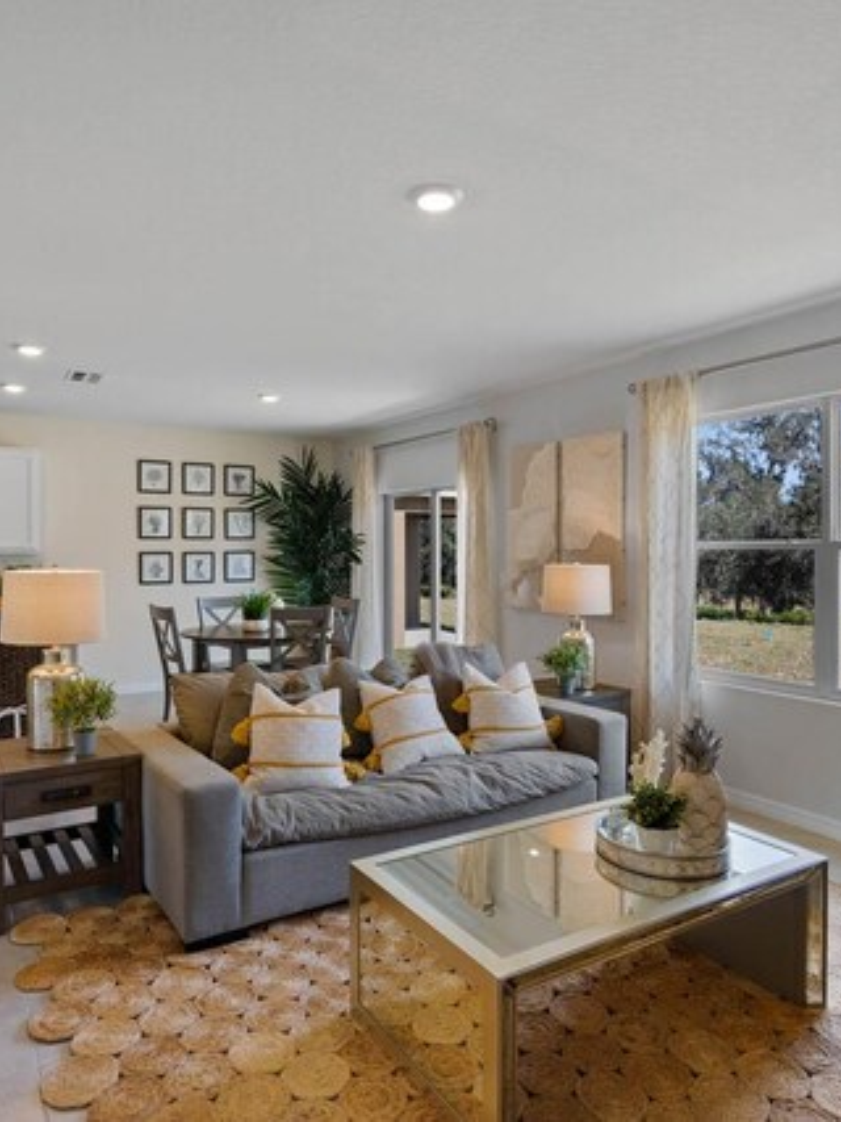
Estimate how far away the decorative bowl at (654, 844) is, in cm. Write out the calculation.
Opposite edges: (594, 830), (728, 870)
Actual size ≈ 39.7 cm
Size in the image = sqrt((728 - 594)^2 + (870 - 830)^2) = 140 px
Focal length ≈ 800 px
Depth = focal length * actual size / size in the image = 800 * 39.7 / 140 = 226.9 cm
